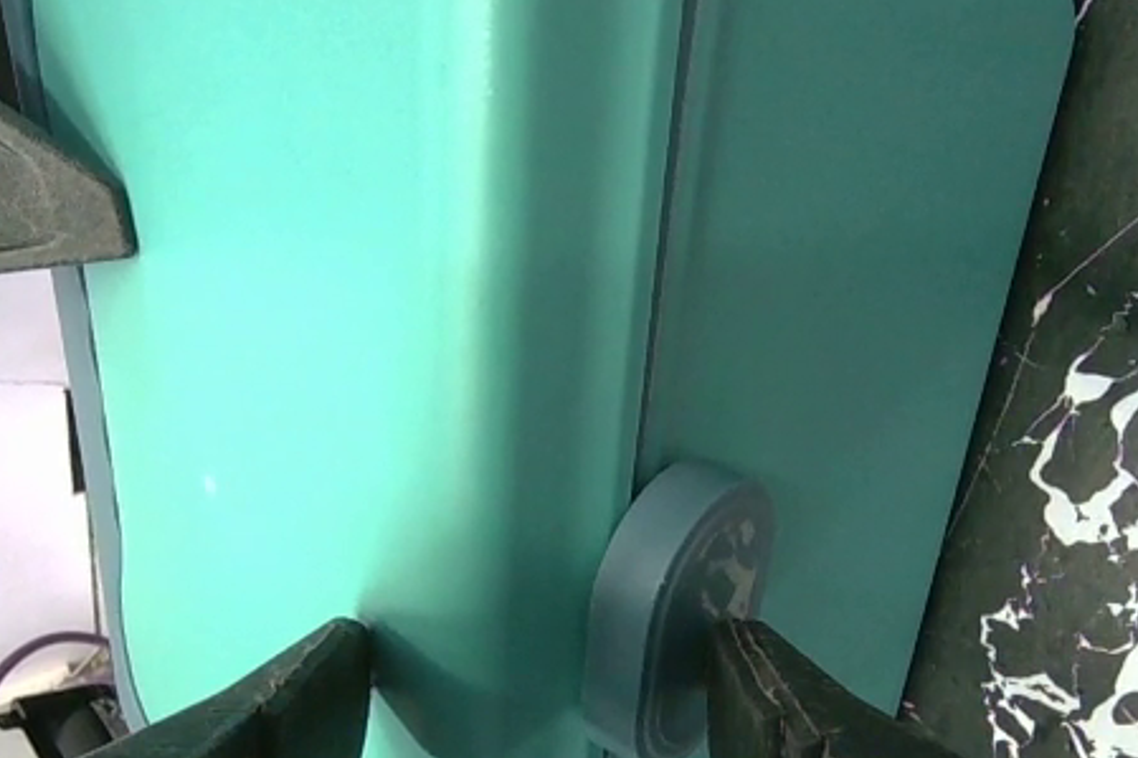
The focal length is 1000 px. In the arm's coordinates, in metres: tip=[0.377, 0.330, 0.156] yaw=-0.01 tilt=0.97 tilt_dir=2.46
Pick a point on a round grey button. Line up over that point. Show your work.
Round grey button: at (667, 617)
Spot straight below the gripper: (538, 633)
Offset right in the image: about 0.020 m
Offset up in the image: about 0.007 m
Image right, in the arm's axes = (cos(yaw), sin(yaw)) = (cos(-0.01), sin(-0.01)) = (1.000, -0.010)
Image up, in the arm's axes = (-sin(yaw), cos(yaw)) = (0.010, 1.000)
Move = offset right * image right + offset up * image up = 0.020 * (1.000, -0.010) + 0.007 * (0.010, 1.000) = (0.020, 0.007) m
Goal = tip + move = (0.377, 0.330) + (0.020, 0.007) = (0.397, 0.337) m
Length of the move = sqrt(0.020^2 + 0.007^2) = 0.021 m
Already lined up (within 0.02 m)? 0.021 >= 0.02, so no
